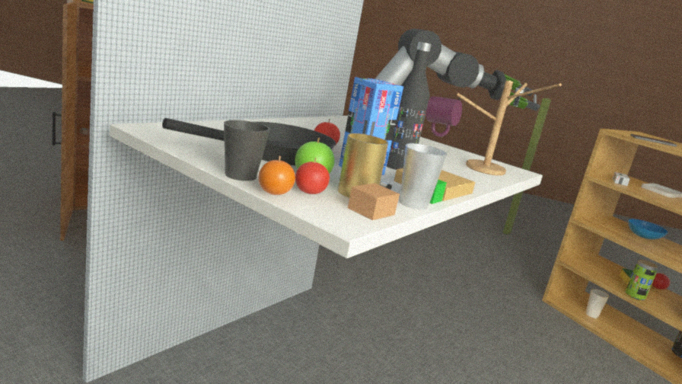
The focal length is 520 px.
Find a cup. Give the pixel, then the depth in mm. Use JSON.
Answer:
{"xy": [243, 148], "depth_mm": 943}

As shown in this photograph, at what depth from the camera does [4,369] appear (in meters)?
1.428

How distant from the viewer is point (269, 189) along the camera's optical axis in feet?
2.970

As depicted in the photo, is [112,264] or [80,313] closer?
[112,264]

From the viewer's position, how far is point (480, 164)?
55.80 inches

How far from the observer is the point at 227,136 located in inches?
37.29

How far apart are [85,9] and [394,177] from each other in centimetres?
205.8

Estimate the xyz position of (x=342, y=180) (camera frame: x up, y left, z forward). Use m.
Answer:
(0.021, -0.002, 0.998)

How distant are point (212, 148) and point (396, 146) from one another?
428mm

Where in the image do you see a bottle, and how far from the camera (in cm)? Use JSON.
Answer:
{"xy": [410, 109], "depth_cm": 121.0}

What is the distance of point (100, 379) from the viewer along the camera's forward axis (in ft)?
4.782

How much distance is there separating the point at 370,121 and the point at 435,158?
0.679 feet

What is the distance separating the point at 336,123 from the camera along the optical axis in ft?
5.579

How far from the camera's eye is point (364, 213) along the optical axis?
2.967 feet

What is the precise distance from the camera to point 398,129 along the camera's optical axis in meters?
1.231

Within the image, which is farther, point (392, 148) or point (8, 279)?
point (8, 279)

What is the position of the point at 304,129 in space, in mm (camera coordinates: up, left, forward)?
(159, 91, 1308)

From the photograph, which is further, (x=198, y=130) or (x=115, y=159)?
(x=115, y=159)

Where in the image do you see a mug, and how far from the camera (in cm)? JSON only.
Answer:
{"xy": [361, 161], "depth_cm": 96.4}

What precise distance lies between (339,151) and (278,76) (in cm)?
42.7
